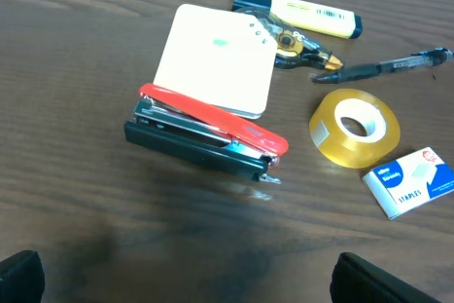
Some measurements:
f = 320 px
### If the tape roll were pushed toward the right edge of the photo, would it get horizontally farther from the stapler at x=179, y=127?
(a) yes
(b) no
a

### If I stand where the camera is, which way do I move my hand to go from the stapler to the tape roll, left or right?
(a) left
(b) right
b

